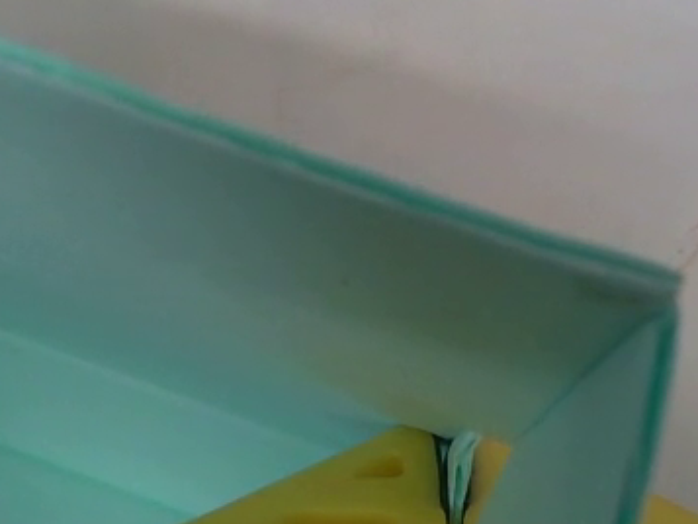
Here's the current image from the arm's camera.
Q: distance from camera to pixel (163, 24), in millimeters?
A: It's 263 millimeters away.
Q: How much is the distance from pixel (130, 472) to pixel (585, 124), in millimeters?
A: Roughly 171 millimeters.
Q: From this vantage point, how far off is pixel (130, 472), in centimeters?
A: 17.4 centimeters from the camera.
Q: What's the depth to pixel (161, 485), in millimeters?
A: Maybe 174 millimeters.
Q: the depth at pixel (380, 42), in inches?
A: Around 10.3 inches.
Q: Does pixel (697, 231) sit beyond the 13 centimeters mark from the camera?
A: Yes
